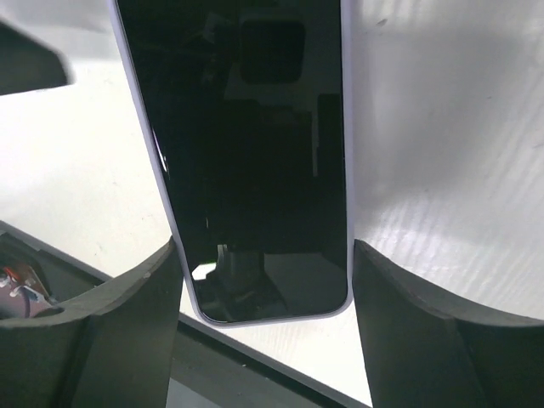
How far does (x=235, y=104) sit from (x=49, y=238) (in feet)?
1.10

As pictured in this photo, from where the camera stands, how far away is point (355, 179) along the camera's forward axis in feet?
0.47

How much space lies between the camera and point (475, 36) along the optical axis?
99 millimetres

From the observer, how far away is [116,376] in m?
0.08

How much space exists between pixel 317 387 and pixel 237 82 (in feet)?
0.83

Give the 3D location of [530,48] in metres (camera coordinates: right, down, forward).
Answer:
(0.074, -0.046, 0.095)

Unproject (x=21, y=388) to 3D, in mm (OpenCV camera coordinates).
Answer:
(-41, 29, 53)

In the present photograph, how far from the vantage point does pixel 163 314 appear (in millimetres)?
110

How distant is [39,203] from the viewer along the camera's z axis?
313 millimetres

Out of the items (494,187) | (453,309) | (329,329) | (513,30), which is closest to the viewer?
(453,309)

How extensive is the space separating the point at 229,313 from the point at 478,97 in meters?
0.12

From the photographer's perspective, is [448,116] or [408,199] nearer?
[448,116]

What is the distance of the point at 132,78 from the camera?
110 mm

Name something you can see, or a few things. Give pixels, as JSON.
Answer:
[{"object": "black-glass phone", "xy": [255, 144]}]

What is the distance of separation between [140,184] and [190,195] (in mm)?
110

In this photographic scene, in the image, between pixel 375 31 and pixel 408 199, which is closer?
pixel 375 31

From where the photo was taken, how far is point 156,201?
22.2cm

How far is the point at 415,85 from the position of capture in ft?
0.37
